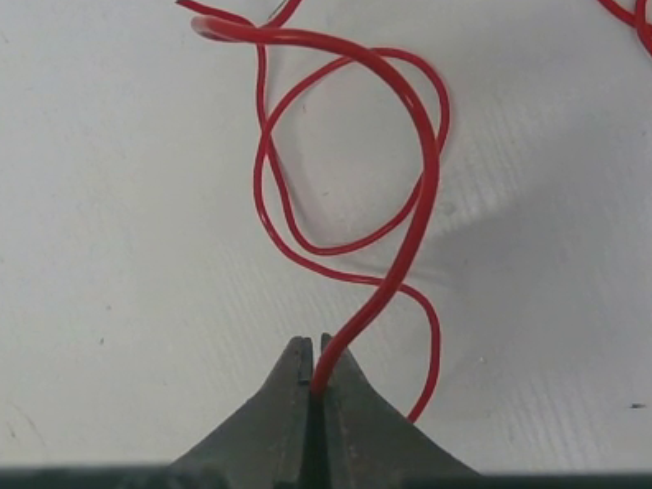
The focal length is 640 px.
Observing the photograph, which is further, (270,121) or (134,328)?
(134,328)

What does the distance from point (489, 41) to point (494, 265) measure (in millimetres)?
69

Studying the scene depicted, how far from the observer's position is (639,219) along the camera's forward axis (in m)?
0.188

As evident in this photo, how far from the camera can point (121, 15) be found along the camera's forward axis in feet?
0.835

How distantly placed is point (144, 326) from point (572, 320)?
0.171 metres

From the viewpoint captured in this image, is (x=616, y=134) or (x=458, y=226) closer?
(x=616, y=134)

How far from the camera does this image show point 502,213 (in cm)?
20.4

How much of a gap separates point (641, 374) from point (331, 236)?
0.109 meters

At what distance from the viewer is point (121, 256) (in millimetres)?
272

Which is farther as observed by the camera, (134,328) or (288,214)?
(134,328)

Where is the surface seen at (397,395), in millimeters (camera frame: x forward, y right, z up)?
(228, 26, -54)

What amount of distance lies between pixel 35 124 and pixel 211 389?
13.9cm

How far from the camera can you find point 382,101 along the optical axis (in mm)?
215

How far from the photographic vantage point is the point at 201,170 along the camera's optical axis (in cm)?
24.9

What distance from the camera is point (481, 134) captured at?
0.203 meters

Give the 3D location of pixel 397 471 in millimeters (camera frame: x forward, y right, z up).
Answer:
(74, 8, -27)

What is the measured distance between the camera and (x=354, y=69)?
0.218 meters
